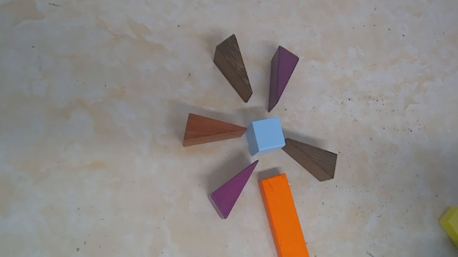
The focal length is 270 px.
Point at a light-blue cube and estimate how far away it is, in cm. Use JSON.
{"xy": [265, 135], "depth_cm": 27.3}
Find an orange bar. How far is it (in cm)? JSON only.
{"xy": [276, 189], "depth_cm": 28.3}
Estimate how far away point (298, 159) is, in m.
0.299
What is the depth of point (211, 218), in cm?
27.7
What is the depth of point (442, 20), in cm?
39.1
